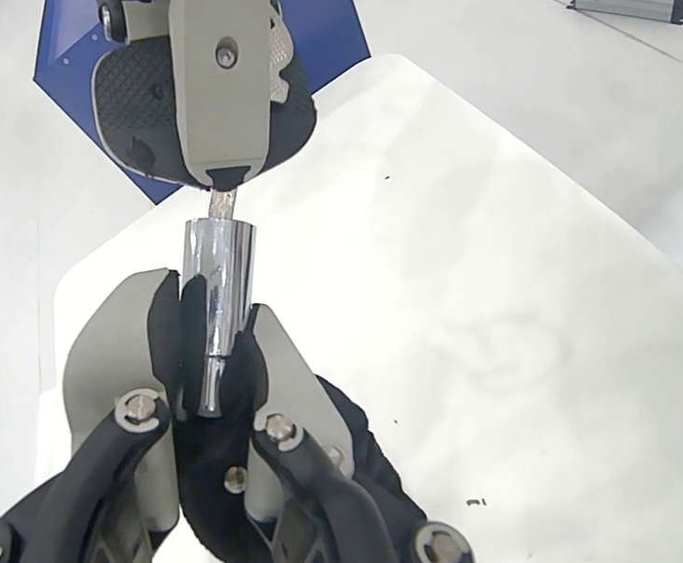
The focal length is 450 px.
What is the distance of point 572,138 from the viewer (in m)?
1.232

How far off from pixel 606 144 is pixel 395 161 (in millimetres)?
872

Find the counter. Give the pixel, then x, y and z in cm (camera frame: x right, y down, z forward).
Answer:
[484, 281], at (11.6, 0.1, 41.9)

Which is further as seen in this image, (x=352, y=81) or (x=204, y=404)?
(x=352, y=81)

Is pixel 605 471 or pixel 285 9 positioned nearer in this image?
pixel 605 471

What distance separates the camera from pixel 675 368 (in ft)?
1.132

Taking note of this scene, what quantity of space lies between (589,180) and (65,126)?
8.120ft

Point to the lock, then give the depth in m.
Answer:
[223,273], 0.108 m

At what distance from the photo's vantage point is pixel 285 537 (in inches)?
3.26

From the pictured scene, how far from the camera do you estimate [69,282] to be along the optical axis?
620 millimetres

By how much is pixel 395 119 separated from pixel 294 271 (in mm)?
215

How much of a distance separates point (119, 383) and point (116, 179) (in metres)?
2.047

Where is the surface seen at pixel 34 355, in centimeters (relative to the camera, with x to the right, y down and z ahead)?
(-113.0, 27.0, 144.5)

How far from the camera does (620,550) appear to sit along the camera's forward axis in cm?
29.7

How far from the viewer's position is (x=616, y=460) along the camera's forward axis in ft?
1.065

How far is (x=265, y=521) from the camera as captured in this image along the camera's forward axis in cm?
8.8

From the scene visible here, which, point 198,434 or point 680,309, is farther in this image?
point 680,309

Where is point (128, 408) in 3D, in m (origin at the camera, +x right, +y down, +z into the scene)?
(-0.038, 0.023, 0.074)

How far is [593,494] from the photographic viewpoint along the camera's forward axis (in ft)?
1.043
